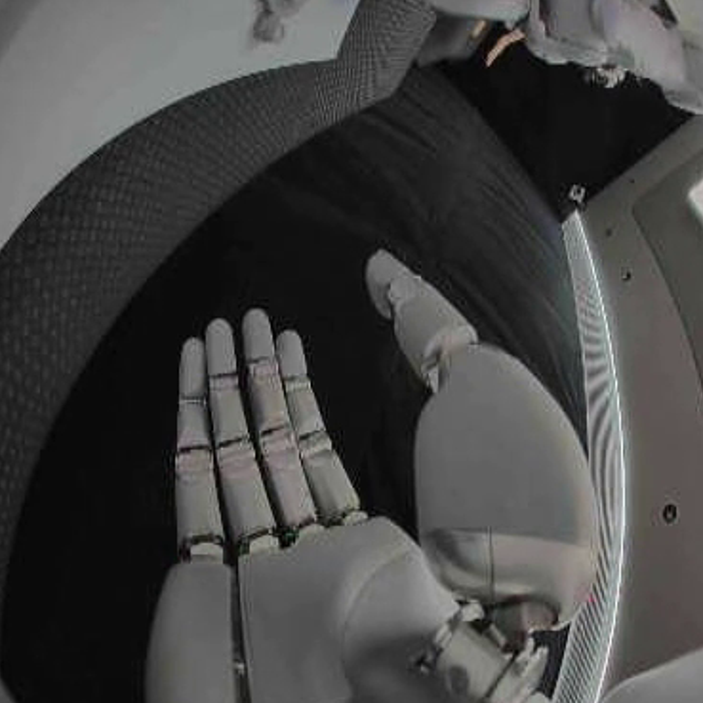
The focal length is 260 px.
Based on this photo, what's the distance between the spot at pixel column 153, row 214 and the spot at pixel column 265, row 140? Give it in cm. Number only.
16.3

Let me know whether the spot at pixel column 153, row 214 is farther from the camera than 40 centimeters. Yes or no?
No.

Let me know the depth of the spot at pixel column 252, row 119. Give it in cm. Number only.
22.6

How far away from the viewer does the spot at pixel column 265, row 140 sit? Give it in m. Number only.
0.276

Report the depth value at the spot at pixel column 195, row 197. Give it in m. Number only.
0.223

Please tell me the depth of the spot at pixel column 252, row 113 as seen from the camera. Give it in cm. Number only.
22.0

